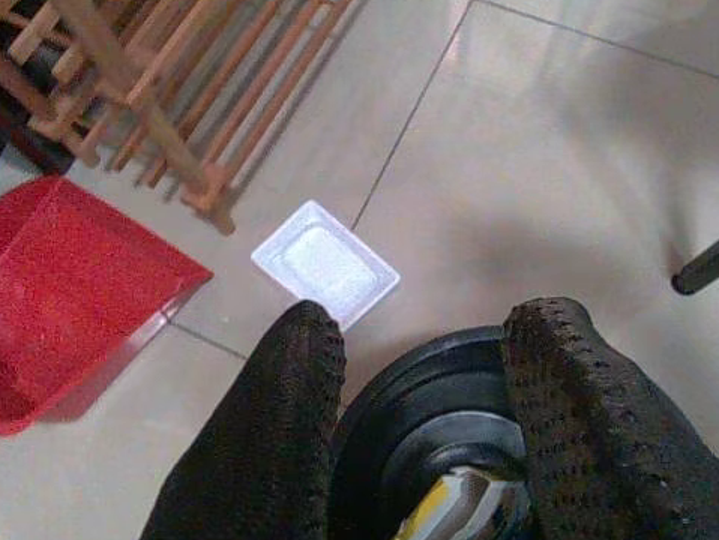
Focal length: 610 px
> Which is nearer in depth, the white tray at (326,261) or point (547,404)?
Point (547,404).
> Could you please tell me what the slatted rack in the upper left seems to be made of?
Wood, by the look of it.
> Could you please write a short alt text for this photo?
A two-fingered gripper hovers over a black round container on a tiled floor, with a white tray, a red dustpan-like object and a slatted rack nearby.
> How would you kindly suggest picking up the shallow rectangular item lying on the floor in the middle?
Please grip it gently by its rim, as it looks light and could bend if squeezed hard.
